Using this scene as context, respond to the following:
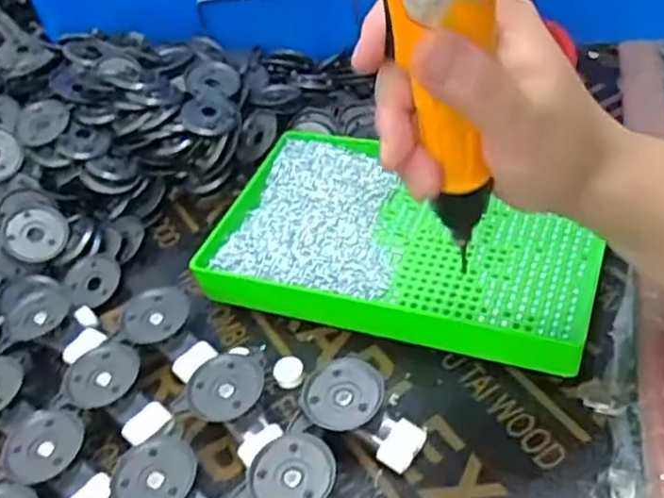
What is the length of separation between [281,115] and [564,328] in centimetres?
28.2

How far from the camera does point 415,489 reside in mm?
367

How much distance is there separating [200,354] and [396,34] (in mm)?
246

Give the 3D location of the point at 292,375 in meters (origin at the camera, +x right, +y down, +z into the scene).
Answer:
(-0.023, 0.076, 0.427)

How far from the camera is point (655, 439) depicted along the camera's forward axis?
353 millimetres

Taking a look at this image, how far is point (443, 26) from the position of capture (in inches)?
9.73

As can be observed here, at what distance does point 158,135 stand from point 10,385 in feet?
0.671

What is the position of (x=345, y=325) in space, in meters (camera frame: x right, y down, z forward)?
(0.008, 0.047, 0.432)

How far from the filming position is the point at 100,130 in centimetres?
55.1

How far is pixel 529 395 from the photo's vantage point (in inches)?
15.43

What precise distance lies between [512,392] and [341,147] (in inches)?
8.81

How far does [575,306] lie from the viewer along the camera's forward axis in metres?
0.417

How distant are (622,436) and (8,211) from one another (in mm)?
434

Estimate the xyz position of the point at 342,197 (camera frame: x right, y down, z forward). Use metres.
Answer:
(0.008, -0.036, 0.504)

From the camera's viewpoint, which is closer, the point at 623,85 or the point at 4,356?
the point at 4,356

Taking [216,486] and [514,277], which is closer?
[216,486]

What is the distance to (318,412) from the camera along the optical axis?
1.247ft

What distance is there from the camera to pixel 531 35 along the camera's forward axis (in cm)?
28.3

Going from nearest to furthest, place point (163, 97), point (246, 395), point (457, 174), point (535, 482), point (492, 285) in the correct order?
point (457, 174), point (535, 482), point (246, 395), point (492, 285), point (163, 97)

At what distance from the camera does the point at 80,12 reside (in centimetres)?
68.5

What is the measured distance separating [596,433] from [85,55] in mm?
477

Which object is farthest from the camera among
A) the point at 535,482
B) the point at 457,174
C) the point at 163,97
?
the point at 163,97

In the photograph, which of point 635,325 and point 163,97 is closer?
point 635,325
